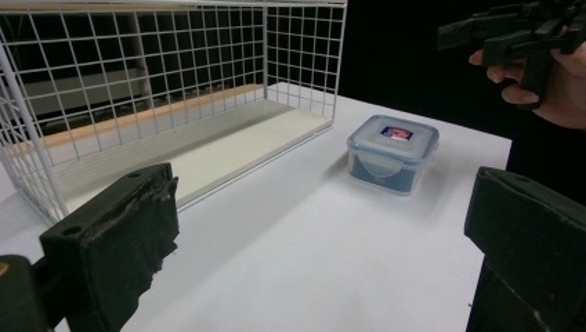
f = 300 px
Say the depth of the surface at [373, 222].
12.1 inches
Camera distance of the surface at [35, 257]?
9.5 inches
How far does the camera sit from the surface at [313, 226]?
11.7 inches
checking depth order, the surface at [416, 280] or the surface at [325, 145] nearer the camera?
the surface at [416, 280]
